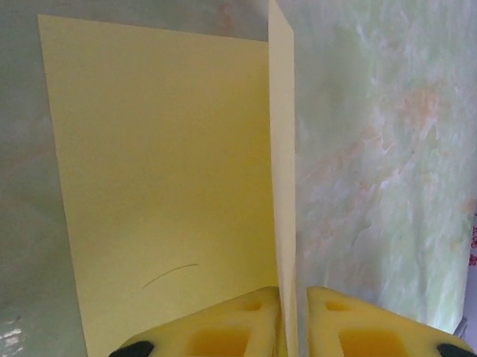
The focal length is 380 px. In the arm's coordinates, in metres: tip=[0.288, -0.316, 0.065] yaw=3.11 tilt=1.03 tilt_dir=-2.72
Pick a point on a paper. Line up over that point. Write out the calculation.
Paper: pixel (160, 112)
Spot straight below the gripper: (167, 243)
Gap right in the image ≈ -0.002 m
Gap up in the image ≈ 0.043 m
Image right, in the arm's axes = (cos(yaw), sin(yaw)) = (cos(3.11), sin(3.11)) = (-1.000, 0.032)
Image up, in the arm's axes = (-sin(yaw), cos(yaw)) = (-0.032, -1.000)
Move = gap right × image right + gap up × image up = -0.002 × (-1.000, 0.032) + 0.043 × (-0.032, -1.000) = (0.001, -0.043) m
Goal = tip + move = (0.288, -0.316) + (0.001, -0.043) = (0.289, -0.359) m
Distance to move = √(0.001² + (-0.043)²) = 0.043 m
Lined up already (within 0.02 m)? 0.043 ≥ 0.02, so no
